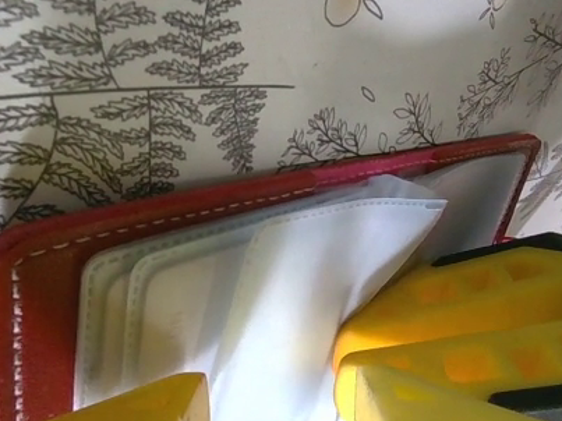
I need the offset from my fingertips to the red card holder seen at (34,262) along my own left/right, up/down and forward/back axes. 3.3 cm left; 3.3 cm up; 0.9 cm back.
